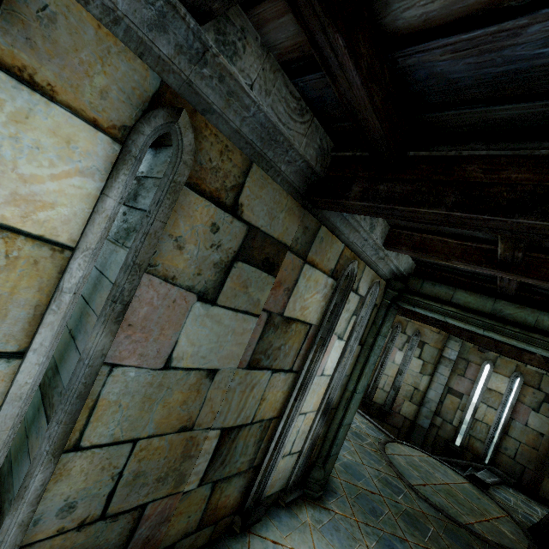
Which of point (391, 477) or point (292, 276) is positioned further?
point (391, 477)

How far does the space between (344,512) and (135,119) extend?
19.8ft

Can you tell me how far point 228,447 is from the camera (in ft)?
9.63

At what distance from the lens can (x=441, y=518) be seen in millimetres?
5609

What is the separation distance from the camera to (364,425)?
9.00 meters

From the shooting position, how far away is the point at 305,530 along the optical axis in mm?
3885

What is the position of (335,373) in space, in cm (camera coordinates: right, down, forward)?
(95, 153, 423)

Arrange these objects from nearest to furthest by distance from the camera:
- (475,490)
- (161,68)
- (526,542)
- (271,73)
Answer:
(161,68), (271,73), (526,542), (475,490)

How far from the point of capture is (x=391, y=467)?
6.86 m

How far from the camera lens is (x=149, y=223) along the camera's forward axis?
172 centimetres

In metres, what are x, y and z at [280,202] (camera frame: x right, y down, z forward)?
(0.06, -0.66, 2.49)

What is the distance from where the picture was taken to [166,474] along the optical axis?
2428mm

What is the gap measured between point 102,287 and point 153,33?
1.48 metres

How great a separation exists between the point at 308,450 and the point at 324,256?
3258mm

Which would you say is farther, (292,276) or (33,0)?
(292,276)

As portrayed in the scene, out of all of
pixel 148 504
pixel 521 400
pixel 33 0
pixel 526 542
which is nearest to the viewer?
pixel 33 0

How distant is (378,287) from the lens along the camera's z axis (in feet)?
14.7

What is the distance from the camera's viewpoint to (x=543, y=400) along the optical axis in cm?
941

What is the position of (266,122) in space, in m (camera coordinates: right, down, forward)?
(-0.06, -1.11, 2.01)

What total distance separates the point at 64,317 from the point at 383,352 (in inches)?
472

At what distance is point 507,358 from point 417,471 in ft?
20.7

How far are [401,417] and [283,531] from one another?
968cm

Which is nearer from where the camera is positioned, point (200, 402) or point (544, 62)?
point (544, 62)
